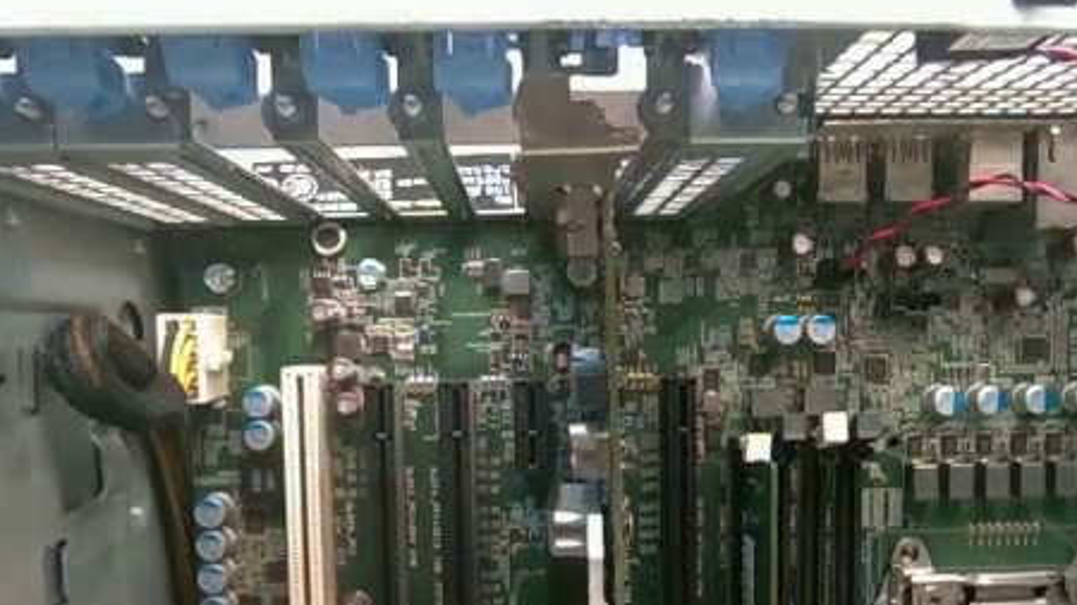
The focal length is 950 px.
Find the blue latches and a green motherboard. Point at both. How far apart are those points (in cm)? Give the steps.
Blue latches: pixel (345, 68), depth ~ 13.9 cm
Green motherboard: pixel (953, 357), depth ~ 26.8 cm
Difference in the image plane ~ 14.8 cm
Depth difference = 26.8 - 13.9 = 12.9 cm
Straight-line distance = sqrt(difference in the image plane**2 + depth difference**2) = sqrt(14.8**2 + 12.9**2) = 19.6 cm
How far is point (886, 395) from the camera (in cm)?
26.8
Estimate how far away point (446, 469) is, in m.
0.263
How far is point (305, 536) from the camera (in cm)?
25.4
